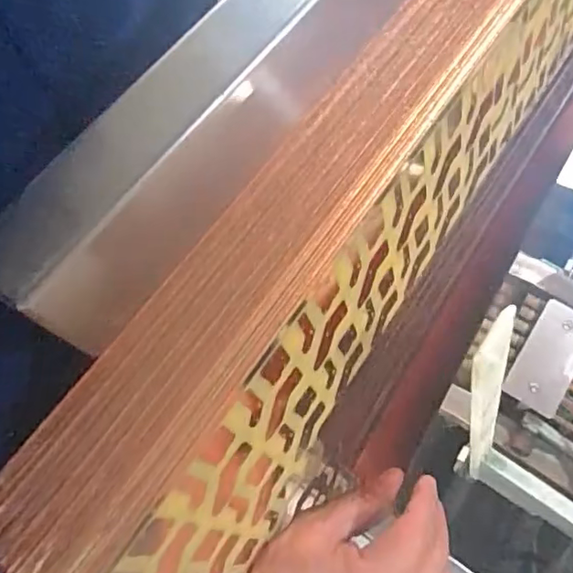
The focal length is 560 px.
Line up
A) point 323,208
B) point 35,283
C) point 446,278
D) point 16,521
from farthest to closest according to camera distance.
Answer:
point 446,278 > point 323,208 > point 16,521 > point 35,283

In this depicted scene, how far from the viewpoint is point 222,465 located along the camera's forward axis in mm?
245

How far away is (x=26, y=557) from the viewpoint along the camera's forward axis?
21.1 cm

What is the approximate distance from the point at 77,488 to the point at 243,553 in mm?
137

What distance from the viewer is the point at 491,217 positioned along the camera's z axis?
36.8cm

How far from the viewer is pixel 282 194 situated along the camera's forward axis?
0.815 ft

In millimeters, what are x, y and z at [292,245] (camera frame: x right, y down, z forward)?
(4, -19, 240)

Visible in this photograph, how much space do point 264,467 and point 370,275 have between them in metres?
0.11

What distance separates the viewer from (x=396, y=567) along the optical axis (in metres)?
0.31

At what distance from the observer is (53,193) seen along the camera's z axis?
204 millimetres

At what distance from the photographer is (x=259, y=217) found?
246mm

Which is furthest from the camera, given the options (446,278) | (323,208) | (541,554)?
(541,554)

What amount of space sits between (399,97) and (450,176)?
70 millimetres

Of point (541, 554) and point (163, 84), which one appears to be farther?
point (541, 554)

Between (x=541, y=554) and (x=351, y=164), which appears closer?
(x=351, y=164)

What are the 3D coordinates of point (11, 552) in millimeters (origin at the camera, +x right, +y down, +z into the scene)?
(-92, 88, 212)

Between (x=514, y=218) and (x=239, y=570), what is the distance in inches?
10.56

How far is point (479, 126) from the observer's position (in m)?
0.31

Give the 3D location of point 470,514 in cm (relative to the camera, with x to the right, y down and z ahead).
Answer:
(21.0, 25.3, 64.9)

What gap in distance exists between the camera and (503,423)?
58.2 centimetres

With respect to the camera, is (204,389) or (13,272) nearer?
(13,272)

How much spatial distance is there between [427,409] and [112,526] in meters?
0.20

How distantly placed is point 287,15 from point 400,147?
0.249 feet
